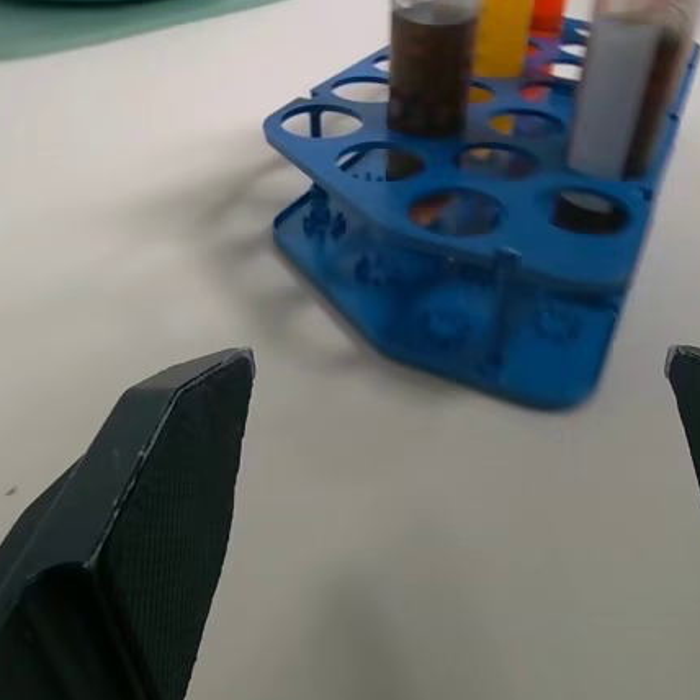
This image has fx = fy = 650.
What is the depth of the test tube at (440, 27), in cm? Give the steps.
Physical size ~ 2.9 cm
Opposite edges: (392, 25), (475, 29)
Size in pixels = sqrt((475 - 392)**2 + (29 - 25)**2) = 83 px
Distance = focal length * physical size / size in pixels = 650 * 2.9 / 83 = 22.7 cm
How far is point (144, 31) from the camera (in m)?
0.48
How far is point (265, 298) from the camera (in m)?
0.23
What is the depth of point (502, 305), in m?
0.18
